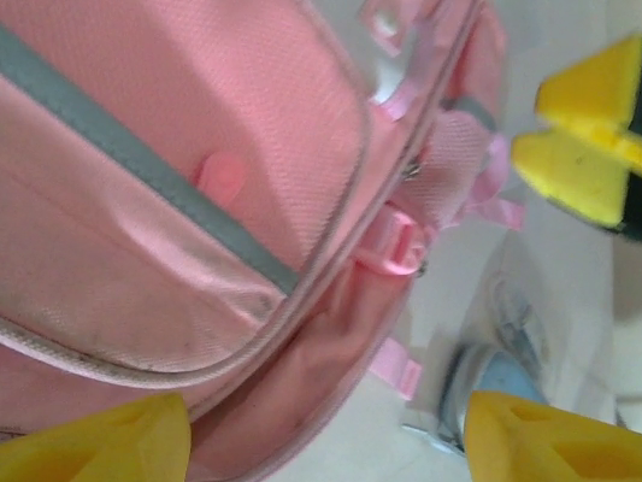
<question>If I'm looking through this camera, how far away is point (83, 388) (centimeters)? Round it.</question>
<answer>13 centimeters.</answer>
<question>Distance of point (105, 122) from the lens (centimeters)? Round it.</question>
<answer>13 centimeters.</answer>
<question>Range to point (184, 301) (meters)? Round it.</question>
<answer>0.15 meters.</answer>
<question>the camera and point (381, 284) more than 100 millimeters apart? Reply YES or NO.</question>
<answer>YES.</answer>
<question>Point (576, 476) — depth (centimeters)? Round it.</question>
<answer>6 centimeters.</answer>
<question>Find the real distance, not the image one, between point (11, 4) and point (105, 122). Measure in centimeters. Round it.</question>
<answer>3 centimeters.</answer>
